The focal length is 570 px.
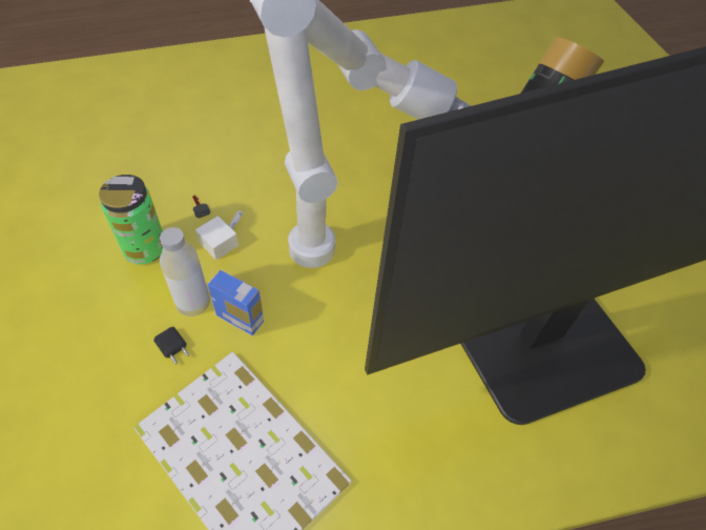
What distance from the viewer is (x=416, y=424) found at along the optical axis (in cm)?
75.3

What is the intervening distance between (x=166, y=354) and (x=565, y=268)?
1.715ft

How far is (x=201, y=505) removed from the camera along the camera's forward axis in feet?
2.187

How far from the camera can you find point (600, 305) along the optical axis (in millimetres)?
879

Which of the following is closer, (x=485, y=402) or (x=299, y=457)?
(x=299, y=457)

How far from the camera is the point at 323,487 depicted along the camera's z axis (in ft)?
2.259

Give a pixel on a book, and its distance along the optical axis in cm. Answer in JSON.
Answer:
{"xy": [241, 453], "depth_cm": 70.6}

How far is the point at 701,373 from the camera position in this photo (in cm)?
82.1

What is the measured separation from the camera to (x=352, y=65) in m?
0.746

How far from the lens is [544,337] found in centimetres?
80.0

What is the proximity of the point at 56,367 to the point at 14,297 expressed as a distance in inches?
6.01

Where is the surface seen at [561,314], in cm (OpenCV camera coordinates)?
(26.7, 6.4, 75.7)

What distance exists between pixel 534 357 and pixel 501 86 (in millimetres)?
618

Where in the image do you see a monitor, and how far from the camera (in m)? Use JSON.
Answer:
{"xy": [572, 217], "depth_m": 0.536}

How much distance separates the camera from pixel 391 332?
58.2cm

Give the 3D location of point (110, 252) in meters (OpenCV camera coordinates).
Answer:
(-0.391, -0.020, 0.891)

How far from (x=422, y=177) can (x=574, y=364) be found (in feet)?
1.689

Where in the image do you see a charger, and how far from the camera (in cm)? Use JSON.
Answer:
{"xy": [170, 343], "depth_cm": 78.6}

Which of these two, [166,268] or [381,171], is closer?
[166,268]

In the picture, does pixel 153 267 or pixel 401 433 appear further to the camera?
pixel 153 267

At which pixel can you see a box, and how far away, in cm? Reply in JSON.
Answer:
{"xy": [236, 302], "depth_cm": 75.8}
